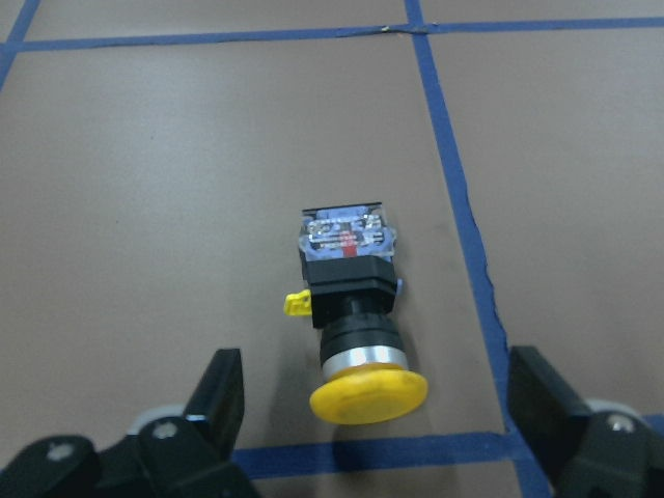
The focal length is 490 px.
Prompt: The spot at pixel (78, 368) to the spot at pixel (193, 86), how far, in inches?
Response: The distance is about 6.3 inches.

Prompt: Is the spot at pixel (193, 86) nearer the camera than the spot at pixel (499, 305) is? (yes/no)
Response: no

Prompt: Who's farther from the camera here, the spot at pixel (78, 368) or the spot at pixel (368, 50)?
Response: the spot at pixel (368, 50)

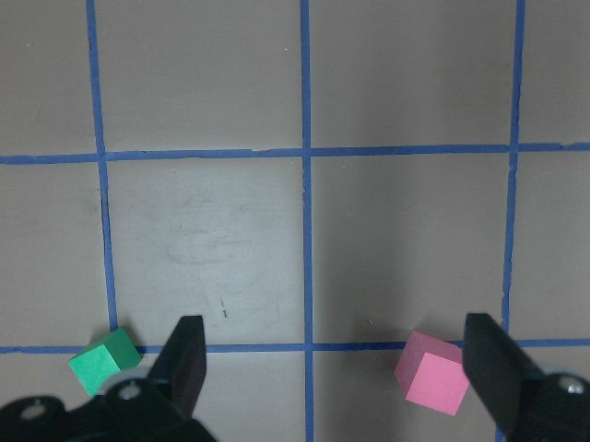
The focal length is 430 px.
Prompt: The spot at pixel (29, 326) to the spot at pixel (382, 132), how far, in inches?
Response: The distance is about 19.2 inches.

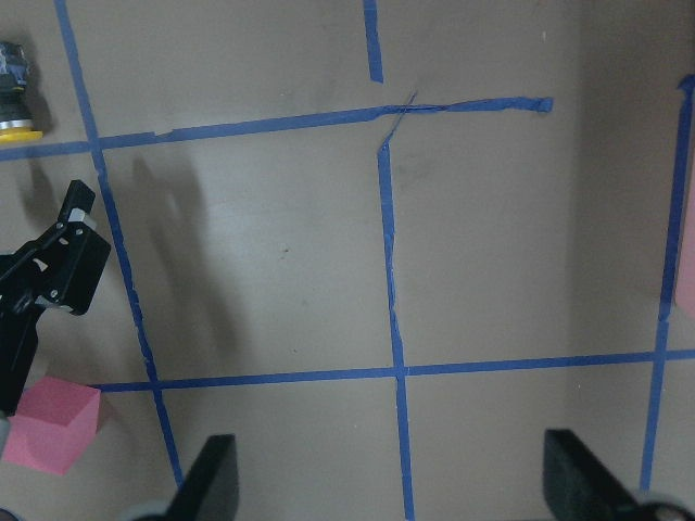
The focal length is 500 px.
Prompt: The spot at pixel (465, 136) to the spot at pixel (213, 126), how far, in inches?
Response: The distance is about 8.1 inches.

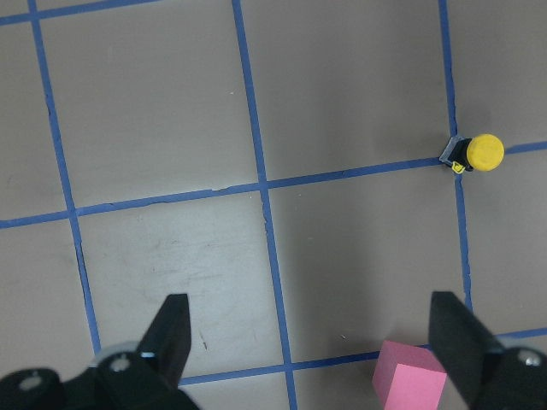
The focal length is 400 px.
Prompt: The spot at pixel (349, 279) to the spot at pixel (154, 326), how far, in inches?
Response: The distance is about 16.2 inches.

